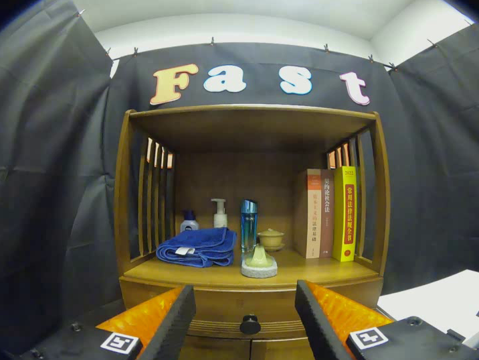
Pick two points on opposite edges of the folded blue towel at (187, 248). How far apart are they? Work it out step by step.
Real size ≈ 20.1 cm
Endpoints: (155, 250), (234, 246)
Size in the image = √((234 - 155)² + (250 - 246)²) = 79 px
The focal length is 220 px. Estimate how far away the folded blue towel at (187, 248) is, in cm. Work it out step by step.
Depth = focal length × real size / size in the image = 220 × 20.1 / 79 = 56.0 cm
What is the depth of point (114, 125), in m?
1.072
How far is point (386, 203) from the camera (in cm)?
37.6
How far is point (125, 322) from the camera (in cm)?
8.3
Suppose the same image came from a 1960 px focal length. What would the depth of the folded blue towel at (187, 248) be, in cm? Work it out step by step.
Depth = focal length × real size / size in the image = 1960 × 20.1 / 79 = 498.7 cm
